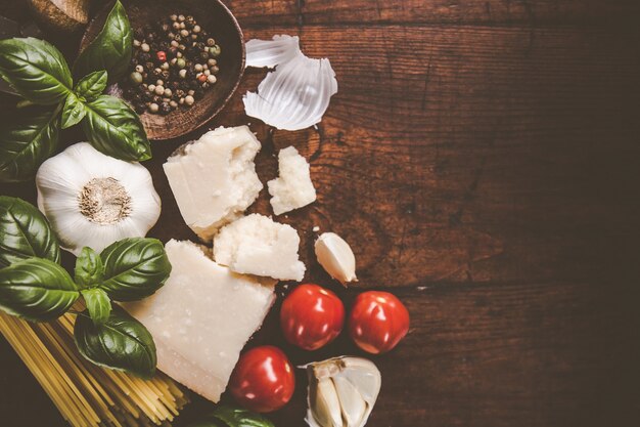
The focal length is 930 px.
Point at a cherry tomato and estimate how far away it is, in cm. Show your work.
Location: (263, 379)
Opposite edges: (247, 409), (279, 349)
Apparent size = sqrt((279 - 247)^2 + (409 - 349)^2) = 68 px
Real size ≈ 3.0 cm
Depth = focal length * real size / apparent size = 930 * 3.0 / 68 = 41.0 cm
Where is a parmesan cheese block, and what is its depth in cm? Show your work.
Location: (202, 317)
Opposite edges: (196, 391), (209, 258)
Apparent size = sqrt((209 - 196)^2 + (391 - 258)^2) = 134 px
Real size ≈ 6.0 cm
Depth = focal length * real size / apparent size = 930 * 6.0 / 134 = 41.6 cm
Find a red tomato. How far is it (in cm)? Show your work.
Location: (312, 316)
Opposite edges: (284, 337), (337, 297)
Apparent size = sqrt((337 - 284)^2 + (337 - 297)^2) = 66 px
Real size ≈ 3.0 cm
Depth = focal length * real size / apparent size = 930 * 3.0 / 66 = 42.3 cm
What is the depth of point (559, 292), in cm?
45.4
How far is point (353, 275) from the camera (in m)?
0.432
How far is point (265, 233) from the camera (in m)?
0.432
